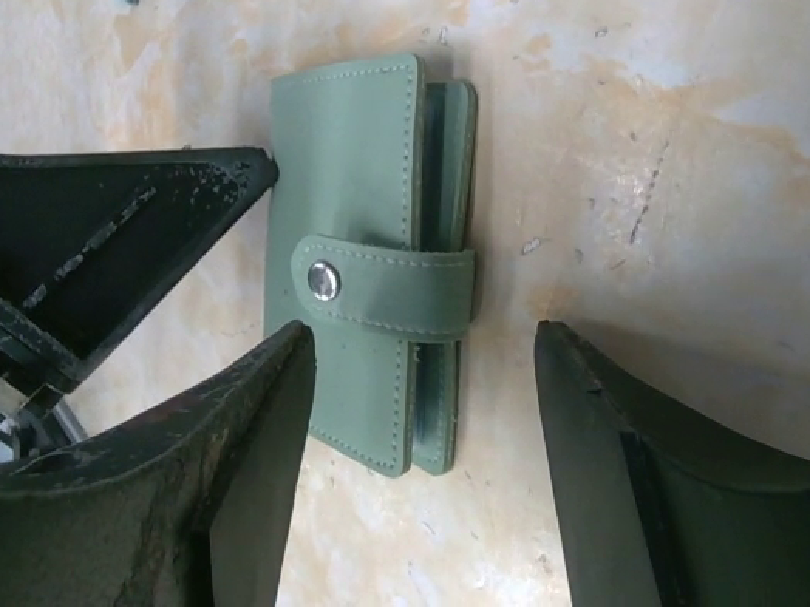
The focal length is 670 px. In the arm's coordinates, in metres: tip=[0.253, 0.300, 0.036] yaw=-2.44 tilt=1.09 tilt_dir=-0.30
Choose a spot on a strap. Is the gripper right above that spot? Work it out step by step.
Strap: pixel (402, 289)
Where the gripper would land: (470, 325)
Offset right in the picture ≈ -0.011 m
Offset up in the picture ≈ 0.009 m
Picture right, in the arm's axes = (cos(yaw), sin(yaw)) = (cos(-2.44), sin(-2.44)) = (-0.764, -0.645)
Picture up, in the arm's axes = (-sin(yaw), cos(yaw)) = (0.645, -0.764)
Move = offset right × picture right + offset up × picture up = -0.011 × (-0.764, -0.645) + 0.009 × (0.645, -0.764) = (0.014, 0.000) m
Goal = tip + move = (0.253, 0.300) + (0.014, 0.000) = (0.267, 0.300) m
Length of the move = √(0.014² + 0.000²) = 0.014 m
Lined up (within 0.02 m)? 0.014 < 0.02, so yes
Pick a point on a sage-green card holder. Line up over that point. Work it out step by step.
Sage-green card holder: pixel (374, 128)
Where the gripper would land: (470, 325)
Offset right in the picture ≈ -0.025 m
Offset up in the picture ≈ 0.048 m
Picture right, in the arm's axes = (cos(yaw), sin(yaw)) = (cos(-2.44), sin(-2.44)) = (-0.764, -0.645)
Picture up, in the arm's axes = (-sin(yaw), cos(yaw)) = (0.645, -0.764)
Move = offset right × picture right + offset up × picture up = -0.025 × (-0.764, -0.645) + 0.048 × (0.645, -0.764) = (0.050, -0.021) m
Goal = tip + move = (0.253, 0.300) + (0.050, -0.021) = (0.303, 0.279) m
Length of the move = √(0.050² + (-0.021)²) = 0.054 m
Lined up before the move (within 0.02 m)? 0.054 ≥ 0.02, so no
